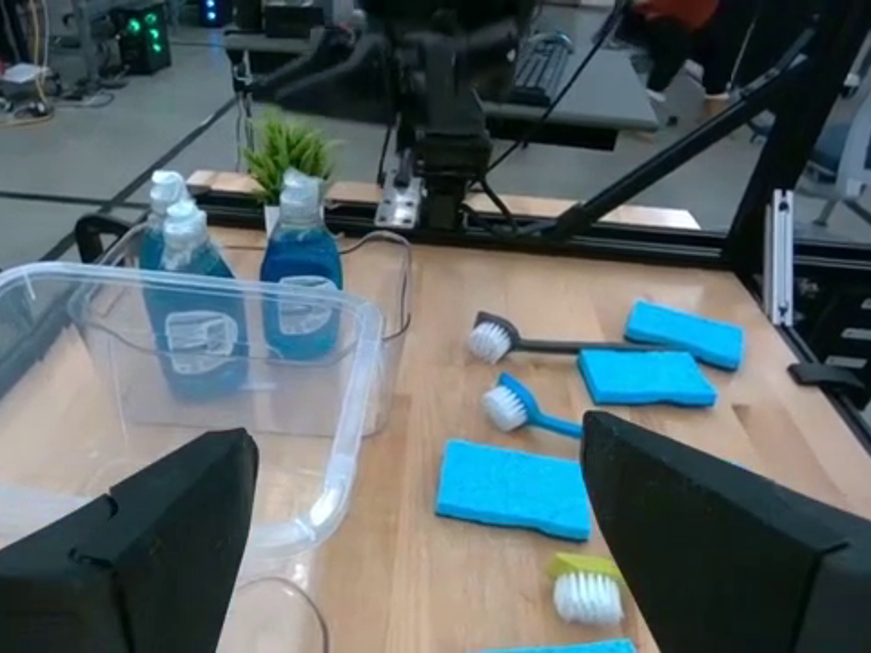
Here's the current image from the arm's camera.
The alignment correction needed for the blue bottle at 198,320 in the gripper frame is 12 centimeters to the left and 7 centimeters down.
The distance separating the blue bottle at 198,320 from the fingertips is 31 centimeters.
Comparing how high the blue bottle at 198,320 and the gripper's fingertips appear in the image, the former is higher.
